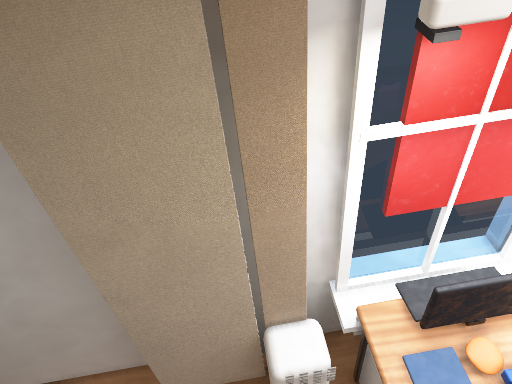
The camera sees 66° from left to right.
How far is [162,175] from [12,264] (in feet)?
3.157

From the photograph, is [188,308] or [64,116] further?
[188,308]

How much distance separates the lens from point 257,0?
0.919 meters

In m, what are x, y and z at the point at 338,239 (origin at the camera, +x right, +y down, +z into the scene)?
(0.398, 0.229, 1.909)

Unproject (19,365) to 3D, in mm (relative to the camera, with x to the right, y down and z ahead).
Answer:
(-1369, 1004, 2293)

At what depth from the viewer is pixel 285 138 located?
3.944ft

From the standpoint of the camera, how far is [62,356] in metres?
2.293

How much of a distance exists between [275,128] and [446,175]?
84.5cm

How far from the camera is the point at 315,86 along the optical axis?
4.338 feet

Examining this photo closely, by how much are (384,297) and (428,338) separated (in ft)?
1.163

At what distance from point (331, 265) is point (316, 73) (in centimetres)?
109.7

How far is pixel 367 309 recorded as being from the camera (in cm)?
183.6

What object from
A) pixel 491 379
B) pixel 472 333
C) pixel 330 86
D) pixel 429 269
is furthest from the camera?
pixel 429 269

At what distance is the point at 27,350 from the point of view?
219.4 cm

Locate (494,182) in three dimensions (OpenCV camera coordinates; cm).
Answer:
(101.0, -4.0, 167.9)

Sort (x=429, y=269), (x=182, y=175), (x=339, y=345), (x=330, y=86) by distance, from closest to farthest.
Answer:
1. (x=182, y=175)
2. (x=330, y=86)
3. (x=429, y=269)
4. (x=339, y=345)

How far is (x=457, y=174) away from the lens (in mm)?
1612

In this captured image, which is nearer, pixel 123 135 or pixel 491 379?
pixel 123 135

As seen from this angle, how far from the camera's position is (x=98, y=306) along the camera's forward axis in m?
2.005

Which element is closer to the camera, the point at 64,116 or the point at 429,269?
the point at 64,116

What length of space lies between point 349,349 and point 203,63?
209.3 centimetres

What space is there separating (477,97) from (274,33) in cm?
81.5

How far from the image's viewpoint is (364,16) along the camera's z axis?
110.8 centimetres
